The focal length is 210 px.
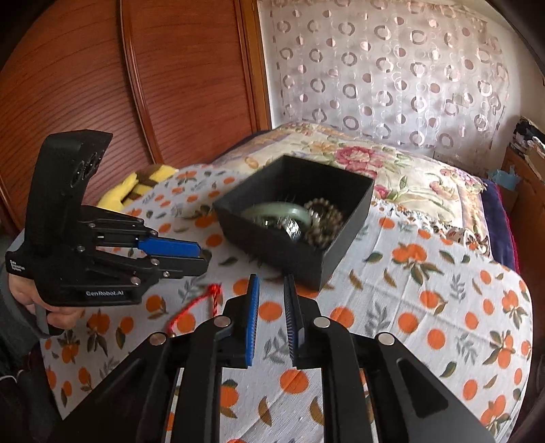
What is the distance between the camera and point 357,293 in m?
0.174

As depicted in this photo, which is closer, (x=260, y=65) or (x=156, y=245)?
(x=156, y=245)

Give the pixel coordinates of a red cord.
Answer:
[214, 289]

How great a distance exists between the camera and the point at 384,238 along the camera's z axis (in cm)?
21.6

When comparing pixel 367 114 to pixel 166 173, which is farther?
pixel 367 114

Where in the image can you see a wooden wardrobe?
(136, 68)

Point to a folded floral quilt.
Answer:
(408, 170)

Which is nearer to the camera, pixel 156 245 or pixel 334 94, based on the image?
pixel 156 245

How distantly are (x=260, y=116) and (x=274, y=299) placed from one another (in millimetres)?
1363

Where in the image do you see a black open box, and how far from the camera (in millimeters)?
(272, 245), 177 millimeters

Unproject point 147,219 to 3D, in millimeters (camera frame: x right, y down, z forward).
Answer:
(-203, -17, 302)

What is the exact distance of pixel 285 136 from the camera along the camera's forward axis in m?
1.141

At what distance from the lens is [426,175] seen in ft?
2.612

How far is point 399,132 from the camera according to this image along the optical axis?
1495 mm

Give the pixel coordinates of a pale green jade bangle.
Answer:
(272, 209)

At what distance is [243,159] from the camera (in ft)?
2.921

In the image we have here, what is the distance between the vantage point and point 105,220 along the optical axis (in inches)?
5.88

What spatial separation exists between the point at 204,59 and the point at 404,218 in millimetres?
1140

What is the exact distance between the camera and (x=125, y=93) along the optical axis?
561 millimetres

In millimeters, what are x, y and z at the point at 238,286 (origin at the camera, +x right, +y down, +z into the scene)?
(-32, 55, 197)

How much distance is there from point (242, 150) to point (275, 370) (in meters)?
0.987

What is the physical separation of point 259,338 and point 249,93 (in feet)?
4.372
